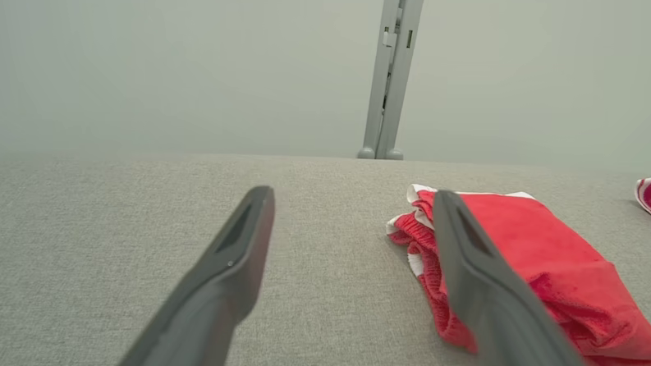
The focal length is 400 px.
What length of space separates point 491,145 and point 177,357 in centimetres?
97.3

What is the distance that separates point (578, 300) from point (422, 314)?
0.10 m

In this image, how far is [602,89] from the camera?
89.4 cm

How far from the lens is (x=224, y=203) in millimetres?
387

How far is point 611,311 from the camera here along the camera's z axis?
0.23 meters

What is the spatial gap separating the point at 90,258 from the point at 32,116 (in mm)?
649

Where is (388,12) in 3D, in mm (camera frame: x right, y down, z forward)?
(124, -333, 772)

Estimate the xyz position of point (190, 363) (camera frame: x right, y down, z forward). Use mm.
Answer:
(-21, 28, 63)

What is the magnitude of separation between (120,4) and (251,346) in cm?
70.1

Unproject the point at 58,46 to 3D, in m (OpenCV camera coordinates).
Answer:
(-0.485, -0.250, 0.733)

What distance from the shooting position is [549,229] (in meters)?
0.31

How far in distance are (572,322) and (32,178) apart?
48.5 centimetres

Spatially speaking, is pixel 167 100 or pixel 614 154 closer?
pixel 167 100

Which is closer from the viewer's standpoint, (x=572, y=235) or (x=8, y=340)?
(x=8, y=340)

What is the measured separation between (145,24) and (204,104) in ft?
0.58

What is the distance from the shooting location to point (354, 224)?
374mm

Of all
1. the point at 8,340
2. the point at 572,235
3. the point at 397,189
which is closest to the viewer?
the point at 8,340

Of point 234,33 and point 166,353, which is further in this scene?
point 234,33

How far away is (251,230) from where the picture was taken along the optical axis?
0.292 ft

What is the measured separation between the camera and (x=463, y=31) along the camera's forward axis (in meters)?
0.80

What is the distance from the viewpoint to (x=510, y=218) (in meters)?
0.31

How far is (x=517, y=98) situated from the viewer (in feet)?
2.90

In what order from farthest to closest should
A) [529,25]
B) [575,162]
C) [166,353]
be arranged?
[575,162] → [529,25] → [166,353]
